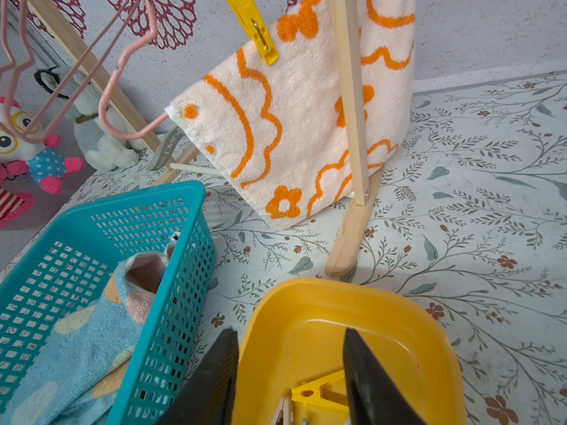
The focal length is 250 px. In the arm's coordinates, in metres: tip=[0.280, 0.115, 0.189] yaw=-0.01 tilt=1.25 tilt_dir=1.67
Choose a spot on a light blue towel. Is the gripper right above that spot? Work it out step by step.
Light blue towel: pixel (69, 387)
Where the gripper would land: (353, 409)
Error right in the picture ~ -0.235 m
Error up in the picture ~ 0.011 m
Picture right, in the arm's axes = (cos(yaw), sin(yaw)) = (cos(-0.01), sin(-0.01)) = (1.000, -0.010)
Picture up, in the arm's axes = (-sin(yaw), cos(yaw)) = (0.010, 1.000)
Move = error right * picture right + error up * picture up = -0.235 * (1.000, -0.010) + 0.011 * (0.010, 1.000) = (-0.235, 0.013) m
Target = tip + move = (0.280, 0.115) + (-0.235, 0.013) = (0.045, 0.128) m
Distance to move = sqrt((-0.235)**2 + 0.013**2) = 0.235 m
Lined up (within 0.02 m)? 0.235 >= 0.02, so no
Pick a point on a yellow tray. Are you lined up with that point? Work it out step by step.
Yellow tray: pixel (303, 316)
Where the gripper would land: (353, 409)
Error right in the picture ~ -0.039 m
Error up in the picture ~ 0.075 m
Picture right, in the arm's axes = (cos(yaw), sin(yaw)) = (cos(-0.01), sin(-0.01)) = (1.000, -0.010)
Picture up, in the arm's axes = (-sin(yaw), cos(yaw)) = (0.010, 1.000)
Move = error right * picture right + error up * picture up = -0.039 * (1.000, -0.010) + 0.075 * (0.010, 1.000) = (-0.038, 0.075) m
Target = tip + move = (0.280, 0.115) + (-0.038, 0.075) = (0.242, 0.190) m
Distance to move = sqrt((-0.038)**2 + 0.075**2) = 0.084 m
Lined up (within 0.02 m)? 0.084 >= 0.02, so no
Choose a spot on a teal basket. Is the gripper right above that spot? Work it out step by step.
Teal basket: pixel (59, 278)
Where the gripper would land: (353, 409)
Error right in the picture ~ -0.380 m
Error up in the picture ~ 0.140 m
Picture right, in the arm's axes = (cos(yaw), sin(yaw)) = (cos(-0.01), sin(-0.01)) = (1.000, -0.010)
Picture up, in the arm's axes = (-sin(yaw), cos(yaw)) = (0.010, 1.000)
Move = error right * picture right + error up * picture up = -0.380 * (1.000, -0.010) + 0.140 * (0.010, 1.000) = (-0.379, 0.144) m
Target = tip + move = (0.280, 0.115) + (-0.379, 0.144) = (-0.099, 0.259) m
Distance to move = sqrt((-0.379)**2 + 0.144**2) = 0.405 m
Lined up (within 0.02 m)? 0.405 >= 0.02, so no
